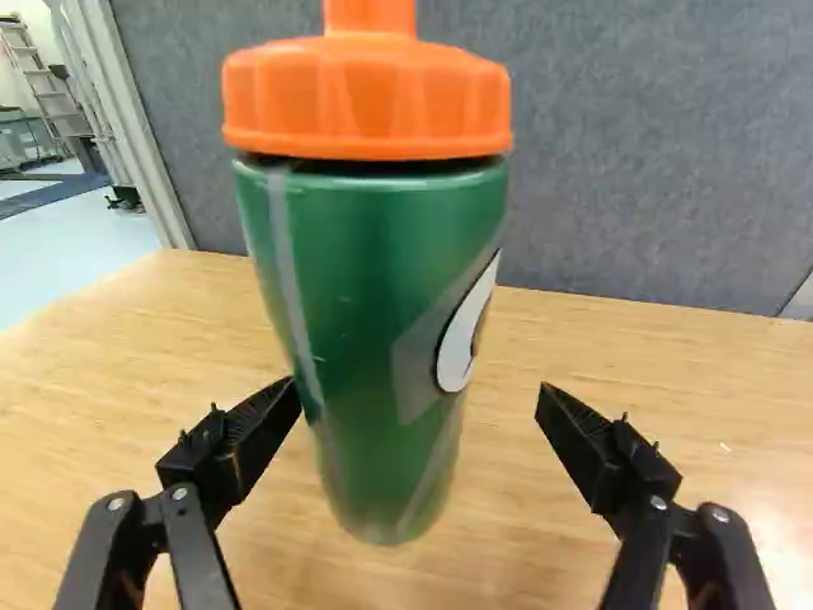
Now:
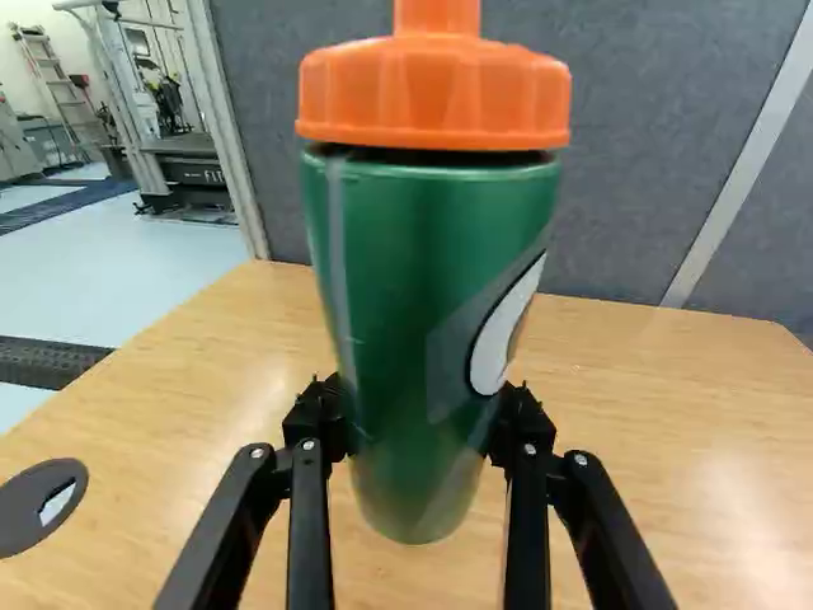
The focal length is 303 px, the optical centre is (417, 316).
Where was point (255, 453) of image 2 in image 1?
moved
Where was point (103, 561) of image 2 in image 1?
out of view
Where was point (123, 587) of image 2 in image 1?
out of view
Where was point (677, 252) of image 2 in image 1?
out of view
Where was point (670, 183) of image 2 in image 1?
out of view
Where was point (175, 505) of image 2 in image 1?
out of view
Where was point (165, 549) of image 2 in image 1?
out of view
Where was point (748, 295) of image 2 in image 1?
out of view
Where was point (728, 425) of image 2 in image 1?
out of view
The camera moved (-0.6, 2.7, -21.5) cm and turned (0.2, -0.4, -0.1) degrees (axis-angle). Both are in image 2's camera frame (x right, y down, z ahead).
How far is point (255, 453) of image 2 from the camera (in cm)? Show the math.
In image 1: it moved, so can't triangulate
Estimated depth ≈ 12.1 cm
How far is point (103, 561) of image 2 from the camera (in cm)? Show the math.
In image 1: out of view, so can't triangulate
Estimated depth ≈ 23.0 cm
